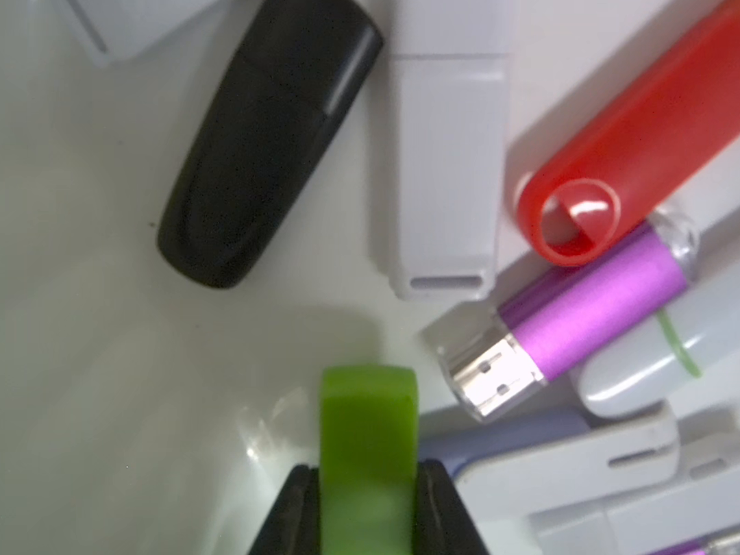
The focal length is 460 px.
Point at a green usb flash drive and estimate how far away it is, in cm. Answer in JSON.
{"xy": [366, 527], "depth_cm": 8.6}
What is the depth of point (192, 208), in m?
0.078
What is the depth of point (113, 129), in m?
0.083
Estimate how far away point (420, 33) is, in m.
0.072
